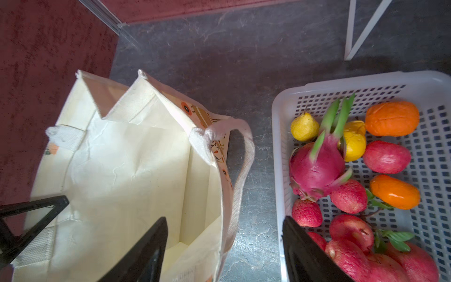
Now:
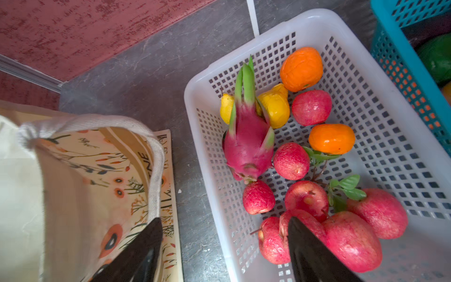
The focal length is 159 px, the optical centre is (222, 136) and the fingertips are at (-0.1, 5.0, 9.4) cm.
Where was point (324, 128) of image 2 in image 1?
[395, 184]
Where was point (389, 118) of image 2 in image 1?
out of view
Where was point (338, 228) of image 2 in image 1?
[383, 270]
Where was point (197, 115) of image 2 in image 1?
[280, 126]
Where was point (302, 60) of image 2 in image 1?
[402, 116]
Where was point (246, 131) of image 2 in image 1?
[326, 161]
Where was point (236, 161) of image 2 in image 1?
[307, 182]
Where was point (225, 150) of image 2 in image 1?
[294, 166]
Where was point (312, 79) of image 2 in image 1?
[401, 134]
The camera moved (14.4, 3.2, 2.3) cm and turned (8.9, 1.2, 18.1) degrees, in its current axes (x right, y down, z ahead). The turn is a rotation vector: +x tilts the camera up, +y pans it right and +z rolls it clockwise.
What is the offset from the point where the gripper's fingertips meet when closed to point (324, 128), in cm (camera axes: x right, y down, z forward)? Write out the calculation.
Match in image 1: (395, 184)
Lens distortion: small
Without the rotation = (395, 184) rotated by (-8.9, -1.2, -18.1) degrees = (403, 153)
Shift in x = 403 − 324 = 79 px
Pixels from centre = 403 − 222 = 181 px
Depth = (focal length × move right − pixels from centre × move ahead) / shift = (159 × 14.4 − 181 × 2.3) / 79 = (2289.6 − 416.3) / 79 = 1873.3 / 79 = 23.7 cm
Right of the camera = (x − centre x) × depth / focal length = (324 − 222) × 23.7 / 159 = 15.2 cm
Down from the camera = (y − centre y) × depth / focal length = (128 − 136) × 23.7 / 159 = -1.2 cm
Offset = (right, down, depth) − fingertips = (15.2, -1.2, 23.7) − (-0.1, 5.0, 9.4) = (15.3, -6.2, 14.3) cm
Is that point where the fingertips would close? no
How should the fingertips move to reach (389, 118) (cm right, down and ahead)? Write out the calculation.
Match in image 1: out of view, so can't triangulate
Depth ≈ 19.4 cm
Right of the camera = (x − centre x) × depth / focal length = (389 − 222) × 19.4 / 159 = 20.4 cm
Down from the camera = (y − centre y) × depth / focal length = (118 − 136) × 19.4 / 159 = -2.2 cm
Offset = (right, down, depth) − fingertips = (20.4, -2.2, 19.4) − (-0.1, 5.0, 9.4) = (20.5, -7.2, 10.0) cm
Is that point where the fingertips would close? no
